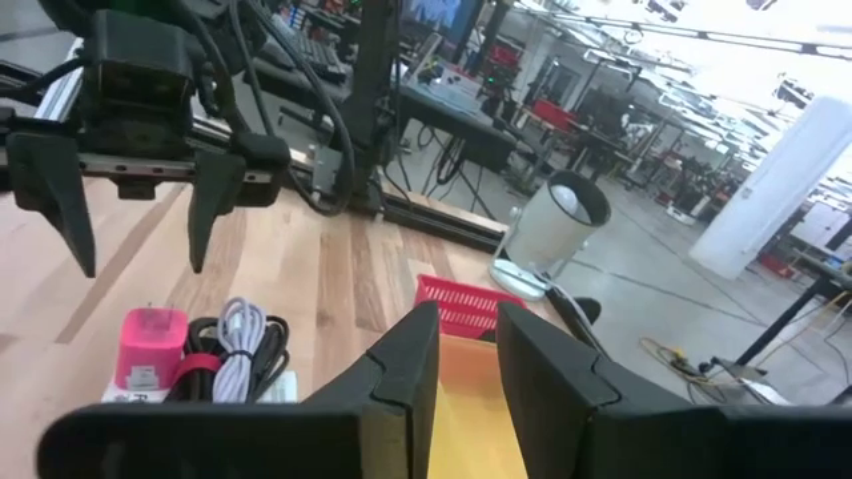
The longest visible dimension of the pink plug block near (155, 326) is 0.05 m.
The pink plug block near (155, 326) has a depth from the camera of 0.26 m.
